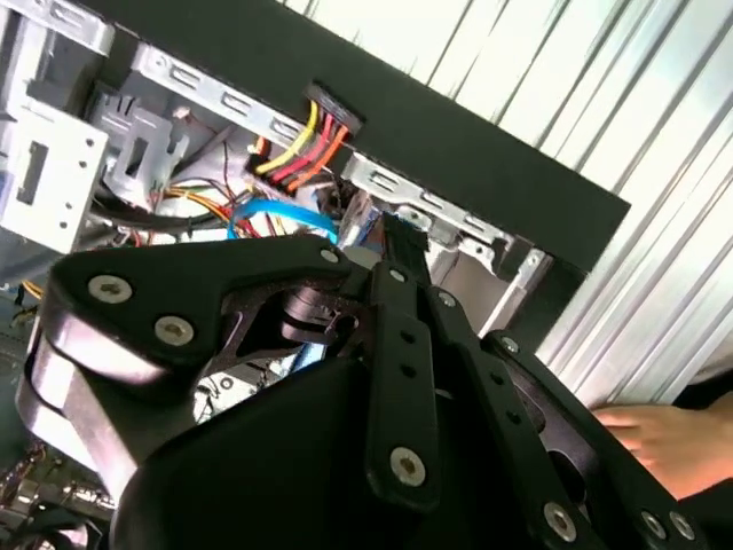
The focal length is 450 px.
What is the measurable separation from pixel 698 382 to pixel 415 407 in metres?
0.507

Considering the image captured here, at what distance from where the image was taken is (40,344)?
0.072m

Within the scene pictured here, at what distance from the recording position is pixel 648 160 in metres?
0.370

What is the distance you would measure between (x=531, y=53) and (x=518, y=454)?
0.347m

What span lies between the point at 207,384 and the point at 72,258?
13.85 inches

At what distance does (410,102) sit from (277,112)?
0.181 feet

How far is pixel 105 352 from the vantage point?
66mm

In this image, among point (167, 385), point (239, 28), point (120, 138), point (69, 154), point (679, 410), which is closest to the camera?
point (167, 385)

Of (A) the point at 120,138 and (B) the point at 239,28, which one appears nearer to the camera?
(B) the point at 239,28

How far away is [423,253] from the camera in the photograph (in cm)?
14.9

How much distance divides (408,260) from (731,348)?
49.4cm

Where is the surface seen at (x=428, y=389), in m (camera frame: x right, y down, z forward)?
(0.011, 0.021, 0.081)

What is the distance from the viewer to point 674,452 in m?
0.409

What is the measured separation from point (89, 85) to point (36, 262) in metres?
0.110

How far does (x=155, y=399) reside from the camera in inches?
2.70

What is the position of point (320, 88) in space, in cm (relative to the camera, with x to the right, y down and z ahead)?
(-1.7, -6.8, 16.8)

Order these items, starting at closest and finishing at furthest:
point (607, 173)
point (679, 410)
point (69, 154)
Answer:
1. point (69, 154)
2. point (607, 173)
3. point (679, 410)

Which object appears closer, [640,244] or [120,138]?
[120,138]

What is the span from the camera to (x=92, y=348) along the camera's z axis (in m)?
0.067

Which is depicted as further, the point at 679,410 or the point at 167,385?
the point at 679,410

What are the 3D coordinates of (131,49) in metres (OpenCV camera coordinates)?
(-0.093, -0.089, 0.179)

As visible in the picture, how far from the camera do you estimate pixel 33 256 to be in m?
0.250

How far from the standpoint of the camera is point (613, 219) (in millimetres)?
202
